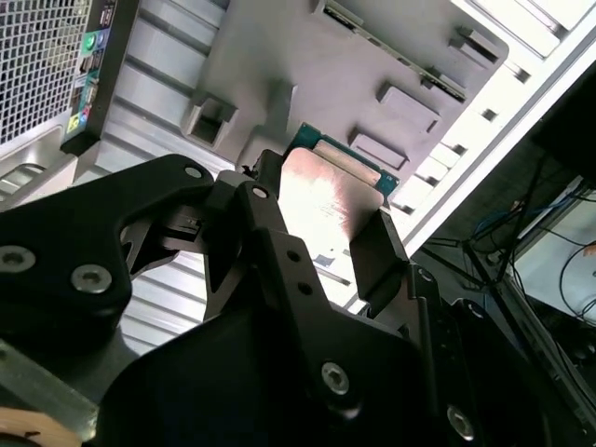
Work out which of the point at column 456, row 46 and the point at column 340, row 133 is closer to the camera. point at column 456, row 46
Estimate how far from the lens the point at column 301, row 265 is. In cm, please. 8
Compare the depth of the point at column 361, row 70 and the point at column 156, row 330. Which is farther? point at column 156, row 330
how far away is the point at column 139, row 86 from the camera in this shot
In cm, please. 33
